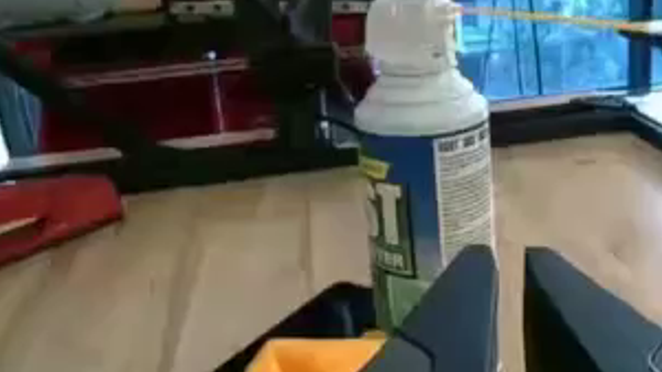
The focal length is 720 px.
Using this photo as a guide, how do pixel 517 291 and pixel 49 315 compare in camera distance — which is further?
pixel 49 315

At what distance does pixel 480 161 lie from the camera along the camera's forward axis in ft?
1.090

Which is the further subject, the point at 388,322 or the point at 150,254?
the point at 150,254

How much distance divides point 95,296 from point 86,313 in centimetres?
2.5

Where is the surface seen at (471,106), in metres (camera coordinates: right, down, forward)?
(0.065, -0.037, 0.322)

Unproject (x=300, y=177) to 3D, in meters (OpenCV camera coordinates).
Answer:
(-0.027, -0.010, 0.738)

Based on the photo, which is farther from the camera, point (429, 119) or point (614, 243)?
point (614, 243)

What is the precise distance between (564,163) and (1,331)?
19.49 inches

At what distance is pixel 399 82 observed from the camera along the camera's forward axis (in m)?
0.323

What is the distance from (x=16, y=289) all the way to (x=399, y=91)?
15.36 inches

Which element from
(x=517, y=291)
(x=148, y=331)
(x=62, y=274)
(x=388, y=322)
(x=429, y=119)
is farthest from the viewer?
(x=62, y=274)

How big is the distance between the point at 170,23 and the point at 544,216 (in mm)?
339

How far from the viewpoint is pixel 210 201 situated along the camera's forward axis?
0.709m

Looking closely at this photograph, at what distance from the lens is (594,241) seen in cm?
52.3

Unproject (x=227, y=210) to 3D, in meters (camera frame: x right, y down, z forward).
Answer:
(-0.090, 0.021, 0.679)

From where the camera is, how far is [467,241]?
34.1 cm

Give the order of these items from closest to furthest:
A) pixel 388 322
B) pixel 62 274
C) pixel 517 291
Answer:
1. pixel 517 291
2. pixel 388 322
3. pixel 62 274

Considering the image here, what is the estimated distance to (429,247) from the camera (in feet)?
1.104

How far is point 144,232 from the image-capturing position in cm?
65.9

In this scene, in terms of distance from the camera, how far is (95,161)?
0.781 meters

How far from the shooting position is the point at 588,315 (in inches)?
3.05

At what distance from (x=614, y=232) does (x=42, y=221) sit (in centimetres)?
47.6

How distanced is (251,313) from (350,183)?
239 millimetres
